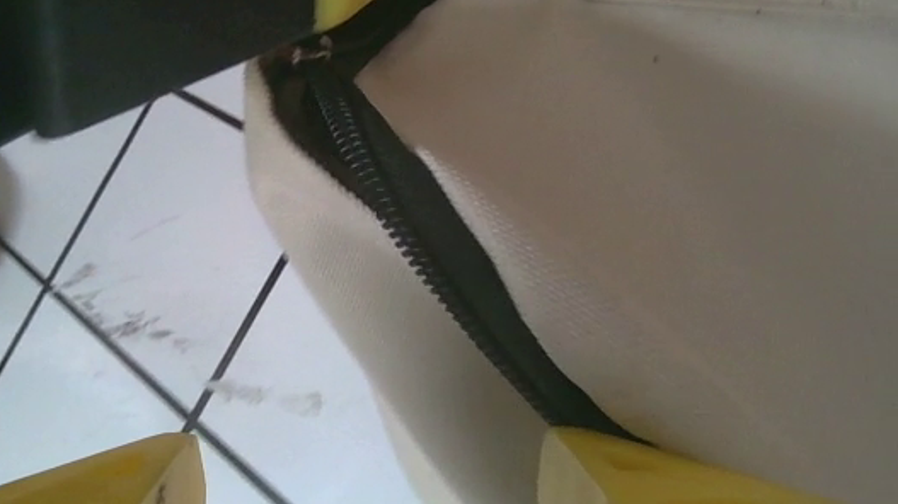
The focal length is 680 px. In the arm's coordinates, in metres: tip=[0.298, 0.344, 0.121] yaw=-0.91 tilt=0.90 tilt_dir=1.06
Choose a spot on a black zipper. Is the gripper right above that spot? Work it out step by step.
Black zipper: pixel (408, 229)
Spot straight below the gripper: (538, 459)
Error right in the picture ≈ 0.011 m (measured parallel to the ground, though from here the point appears left of the landing spot)
Error up in the picture ≈ 0.029 m
Picture right, in the arm's axes = (cos(yaw), sin(yaw)) = (cos(-0.91), sin(-0.91)) = (0.614, -0.790)
Picture up, in the arm's axes = (-sin(yaw), cos(yaw)) = (0.790, 0.614)
Move = error right × picture right + error up × picture up = 0.011 × (0.614, -0.790) + 0.029 × (0.790, 0.614) = (0.030, 0.009) m
New position = tip + move = (0.298, 0.344) + (0.030, 0.009) = (0.328, 0.353) m
Length of the move = √(0.030² + 0.009²) = 0.031 m
Lined up (within 0.02 m)? 0.031 ≥ 0.02, so no
